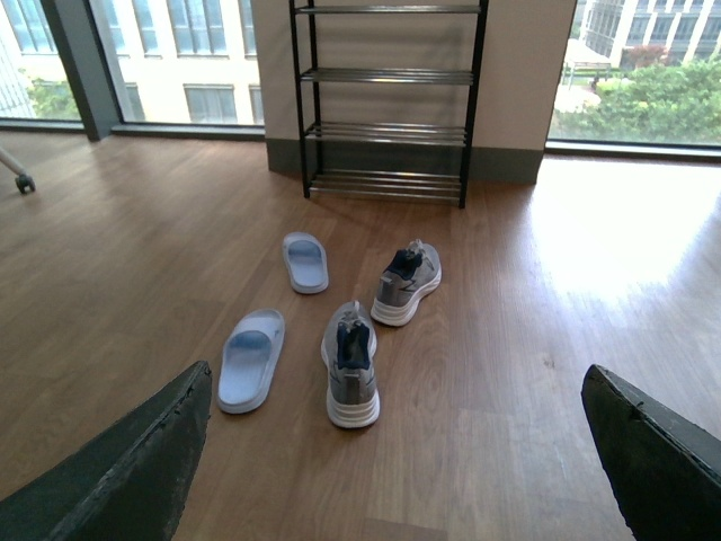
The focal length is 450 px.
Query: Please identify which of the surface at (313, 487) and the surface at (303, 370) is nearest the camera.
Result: surface at (313, 487)
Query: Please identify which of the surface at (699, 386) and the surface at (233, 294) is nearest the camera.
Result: surface at (699, 386)
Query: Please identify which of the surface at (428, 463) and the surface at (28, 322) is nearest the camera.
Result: surface at (428, 463)
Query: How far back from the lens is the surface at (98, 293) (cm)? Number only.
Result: 102.1
